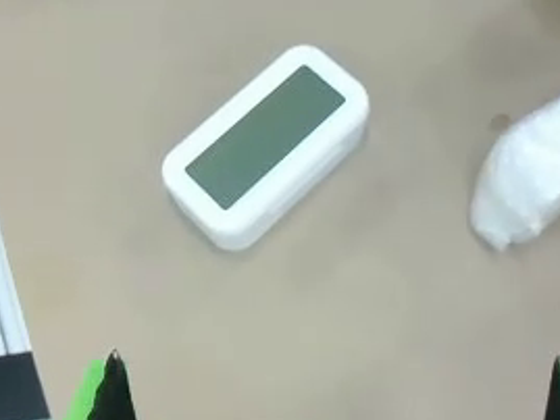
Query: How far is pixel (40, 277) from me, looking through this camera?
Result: About 50 cm.
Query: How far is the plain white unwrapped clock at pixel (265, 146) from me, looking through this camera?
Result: About 47 cm.
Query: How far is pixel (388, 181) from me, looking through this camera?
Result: About 51 cm.
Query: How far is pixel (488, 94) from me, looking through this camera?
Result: About 53 cm.
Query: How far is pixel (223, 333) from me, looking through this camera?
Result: About 48 cm.
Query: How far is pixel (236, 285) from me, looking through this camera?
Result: About 49 cm.
